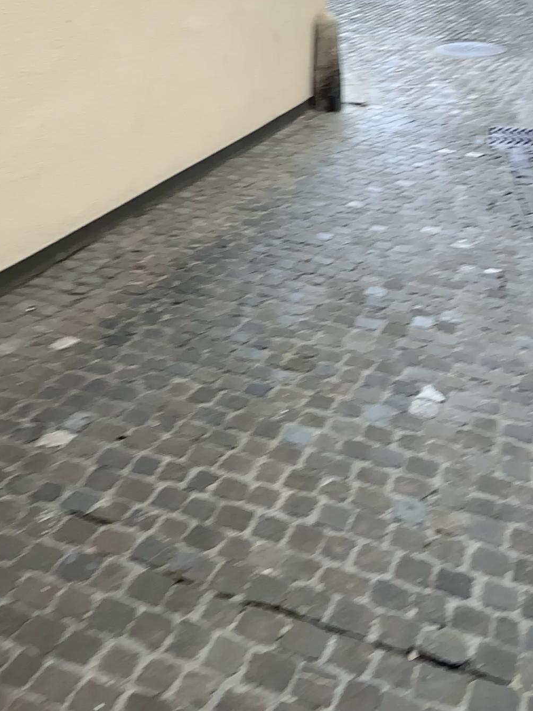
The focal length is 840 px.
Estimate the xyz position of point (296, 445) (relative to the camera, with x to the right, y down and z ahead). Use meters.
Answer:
(0.09, 0.27, 2.58)

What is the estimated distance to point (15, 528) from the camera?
2235 millimetres

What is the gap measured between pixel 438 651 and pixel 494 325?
169 centimetres

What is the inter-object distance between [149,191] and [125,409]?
213 centimetres

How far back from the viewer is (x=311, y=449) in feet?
8.42

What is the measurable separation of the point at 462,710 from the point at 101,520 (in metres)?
1.01

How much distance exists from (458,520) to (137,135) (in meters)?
2.75

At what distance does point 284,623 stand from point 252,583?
0.15 meters

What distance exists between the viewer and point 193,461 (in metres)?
2.50

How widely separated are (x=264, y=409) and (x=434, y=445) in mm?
552

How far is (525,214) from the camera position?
4.46 metres

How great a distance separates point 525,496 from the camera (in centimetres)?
239

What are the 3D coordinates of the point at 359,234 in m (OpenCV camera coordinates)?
(0.46, -0.59, 4.12)

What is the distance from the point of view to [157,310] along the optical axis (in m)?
3.35

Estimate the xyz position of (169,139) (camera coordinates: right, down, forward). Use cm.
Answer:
(-53, -117, 453)

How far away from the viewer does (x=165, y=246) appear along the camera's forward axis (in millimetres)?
3918

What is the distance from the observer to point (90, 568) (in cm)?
211

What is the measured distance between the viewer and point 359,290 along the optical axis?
11.7ft
